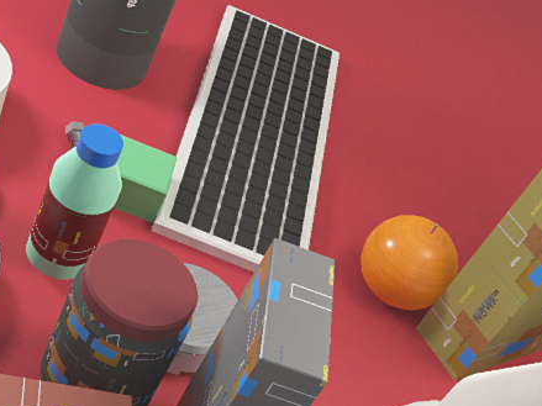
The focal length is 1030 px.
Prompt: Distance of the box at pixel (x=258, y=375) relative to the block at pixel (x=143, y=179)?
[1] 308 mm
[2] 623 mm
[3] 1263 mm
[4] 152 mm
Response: 1

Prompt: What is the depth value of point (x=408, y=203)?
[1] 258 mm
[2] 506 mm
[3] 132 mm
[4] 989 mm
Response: 4

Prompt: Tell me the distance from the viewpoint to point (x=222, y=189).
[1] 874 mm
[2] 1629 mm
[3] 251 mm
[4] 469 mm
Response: 1

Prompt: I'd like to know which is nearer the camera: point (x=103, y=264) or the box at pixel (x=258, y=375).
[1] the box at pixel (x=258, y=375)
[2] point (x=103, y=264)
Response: 1

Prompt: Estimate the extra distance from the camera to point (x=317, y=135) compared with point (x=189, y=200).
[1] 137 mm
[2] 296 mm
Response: 1

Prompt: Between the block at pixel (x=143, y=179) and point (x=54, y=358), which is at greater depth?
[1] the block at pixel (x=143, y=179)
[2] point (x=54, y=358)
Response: 1

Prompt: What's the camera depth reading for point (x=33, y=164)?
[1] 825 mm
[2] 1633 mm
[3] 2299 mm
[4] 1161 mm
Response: 1

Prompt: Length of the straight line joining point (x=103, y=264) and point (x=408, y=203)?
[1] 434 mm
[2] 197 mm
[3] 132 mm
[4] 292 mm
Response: 1

